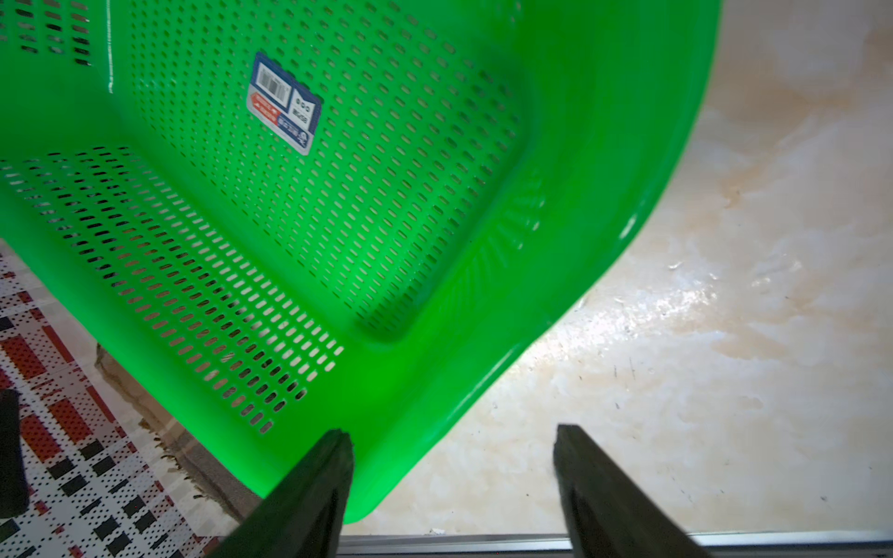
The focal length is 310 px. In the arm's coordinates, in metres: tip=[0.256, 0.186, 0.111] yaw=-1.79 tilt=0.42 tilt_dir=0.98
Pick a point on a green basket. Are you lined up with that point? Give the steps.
Green basket: pixel (333, 287)
Going straight down, the gripper lands at: (453, 439)
Gap right in the picture ≈ -0.124 m
Gap up in the picture ≈ 0.003 m
Picture right, in the arm's axes = (cos(yaw), sin(yaw)) = (cos(-1.79), sin(-1.79)) = (-0.217, -0.976)
Picture up, in the arm's axes = (-sin(yaw), cos(yaw)) = (0.976, -0.217)
Move = gap right · picture right + gap up · picture up = -0.124 · (-0.217, -0.976) + 0.003 · (0.976, -0.217) = (0.030, 0.120) m
Goal = tip + move = (0.256, 0.186) + (0.030, 0.120) = (0.286, 0.306) m
Length of the move = √(0.030² + 0.120²) = 0.124 m
Lined up (within 0.02 m)? 0.124 ≥ 0.02, so no
